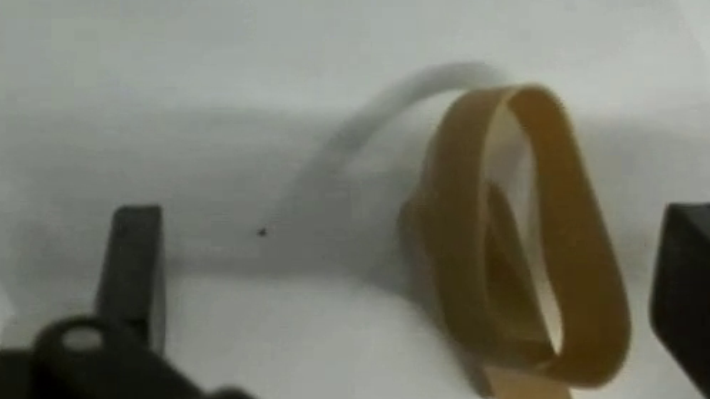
How wide do my fingers need to spread to hold the tan looped strip? No need to be exact. Don't use digits.
Answer: three centimetres
How much distance separates the camera from the tan looped strip? No need to be exact. Don't use digits.
Answer: eighteen centimetres
What length does the tan looped strip have? No need to be exact. Don't use digits.
Answer: five centimetres
